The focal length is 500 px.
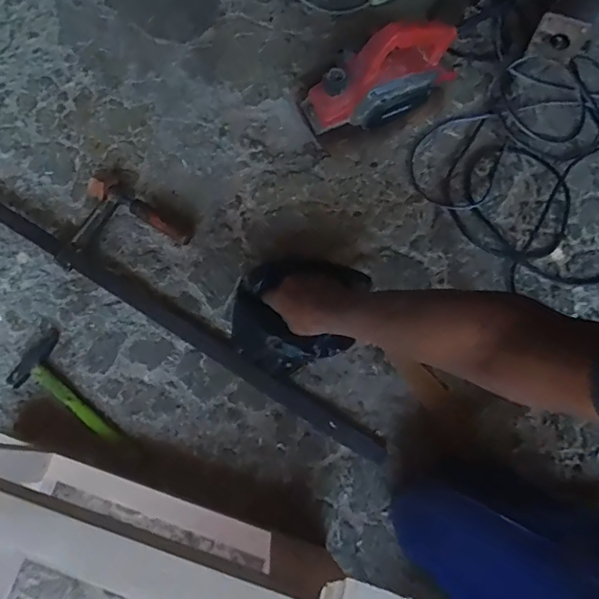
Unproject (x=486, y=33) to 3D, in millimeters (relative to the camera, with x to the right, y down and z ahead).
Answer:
(340, -492, 934)

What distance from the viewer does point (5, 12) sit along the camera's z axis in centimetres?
95.4

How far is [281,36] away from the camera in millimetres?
983

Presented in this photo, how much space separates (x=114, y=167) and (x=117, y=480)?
0.535 meters

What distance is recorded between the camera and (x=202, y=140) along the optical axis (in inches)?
34.95

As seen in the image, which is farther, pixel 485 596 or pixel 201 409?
pixel 201 409

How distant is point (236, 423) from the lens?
2.365 ft

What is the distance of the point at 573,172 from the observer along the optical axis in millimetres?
902

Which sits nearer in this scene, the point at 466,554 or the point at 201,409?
the point at 466,554

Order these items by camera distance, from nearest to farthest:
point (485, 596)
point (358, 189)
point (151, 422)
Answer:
point (485, 596) < point (151, 422) < point (358, 189)

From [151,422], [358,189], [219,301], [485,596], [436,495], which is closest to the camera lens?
[485,596]

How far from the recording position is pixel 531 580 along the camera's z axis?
0.514m

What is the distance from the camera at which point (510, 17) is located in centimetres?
93.7

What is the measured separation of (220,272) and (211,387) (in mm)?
190

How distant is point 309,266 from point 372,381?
0.204 meters

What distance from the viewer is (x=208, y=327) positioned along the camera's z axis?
75.5 cm

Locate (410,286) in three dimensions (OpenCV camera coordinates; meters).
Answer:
(0.171, -0.022, 0.807)

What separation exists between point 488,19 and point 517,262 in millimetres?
459

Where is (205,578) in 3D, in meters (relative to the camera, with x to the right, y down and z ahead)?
(-0.057, 0.164, 0.299)

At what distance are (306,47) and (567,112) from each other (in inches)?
19.06

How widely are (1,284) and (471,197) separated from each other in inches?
31.57

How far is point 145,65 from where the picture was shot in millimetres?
913

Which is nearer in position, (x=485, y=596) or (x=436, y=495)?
(x=485, y=596)
